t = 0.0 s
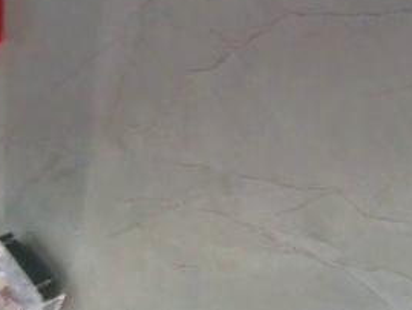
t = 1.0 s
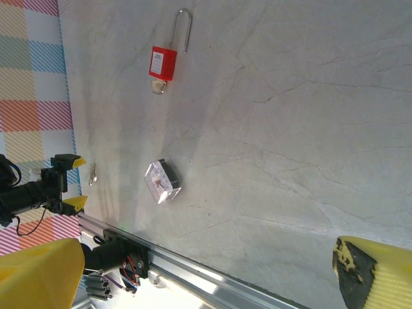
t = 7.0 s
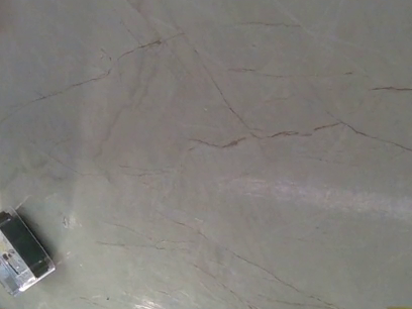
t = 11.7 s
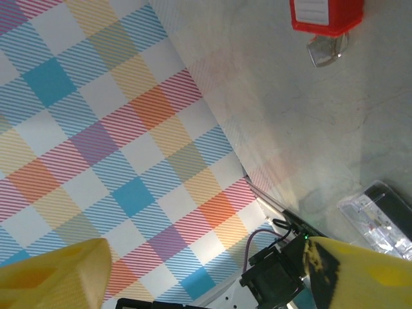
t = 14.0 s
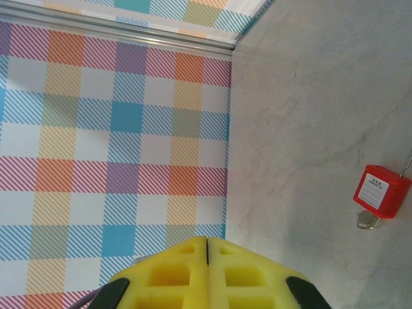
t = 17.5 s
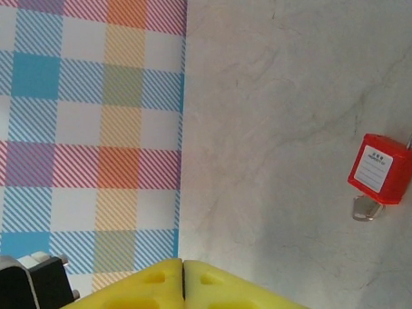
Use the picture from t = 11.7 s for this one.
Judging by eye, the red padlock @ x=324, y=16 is 14 cm from the camera.
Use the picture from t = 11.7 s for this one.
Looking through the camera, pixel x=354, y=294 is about 6 cm away.
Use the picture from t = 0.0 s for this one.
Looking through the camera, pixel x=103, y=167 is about 37 cm away.
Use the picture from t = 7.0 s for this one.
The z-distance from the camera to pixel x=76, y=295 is 30 cm.
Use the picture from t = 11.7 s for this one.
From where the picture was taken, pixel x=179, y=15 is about 43 cm away.
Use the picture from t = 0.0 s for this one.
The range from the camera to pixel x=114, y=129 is 36 cm.
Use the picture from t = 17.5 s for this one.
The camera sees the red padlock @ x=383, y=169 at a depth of 28 cm.
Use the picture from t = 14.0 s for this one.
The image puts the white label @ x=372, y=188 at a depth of 27 cm.
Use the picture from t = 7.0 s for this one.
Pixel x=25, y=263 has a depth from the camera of 28 cm.
